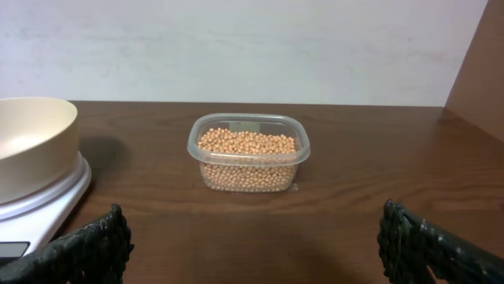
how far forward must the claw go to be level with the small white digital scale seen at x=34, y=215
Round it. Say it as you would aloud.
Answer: fourteen centimetres
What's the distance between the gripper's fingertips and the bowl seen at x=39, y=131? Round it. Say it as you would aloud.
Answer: thirty-nine centimetres
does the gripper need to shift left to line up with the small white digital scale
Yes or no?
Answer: yes
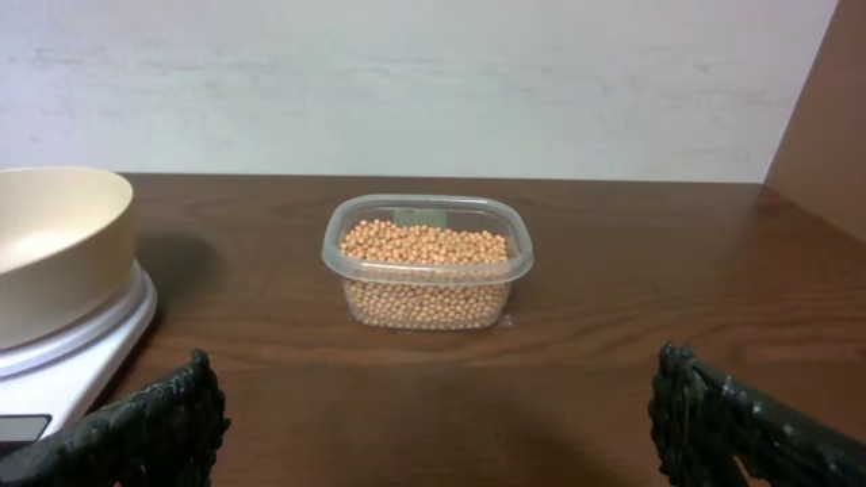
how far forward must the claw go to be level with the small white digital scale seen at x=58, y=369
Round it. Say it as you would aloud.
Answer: fourteen centimetres
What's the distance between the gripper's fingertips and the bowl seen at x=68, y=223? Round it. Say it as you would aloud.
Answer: thirty-nine centimetres
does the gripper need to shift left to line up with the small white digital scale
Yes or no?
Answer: yes
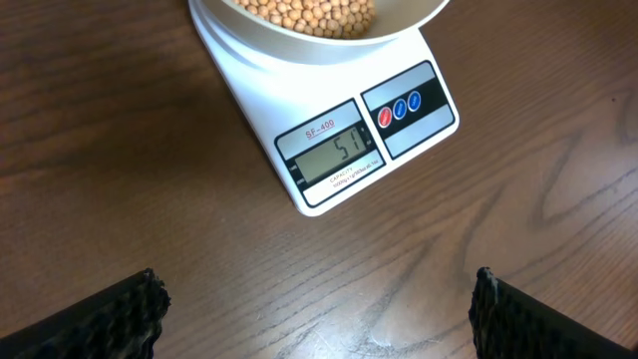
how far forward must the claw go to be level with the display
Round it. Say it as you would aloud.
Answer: fifteen centimetres
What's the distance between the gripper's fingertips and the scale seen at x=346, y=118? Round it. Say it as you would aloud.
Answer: sixteen centimetres
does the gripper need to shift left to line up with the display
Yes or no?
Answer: no
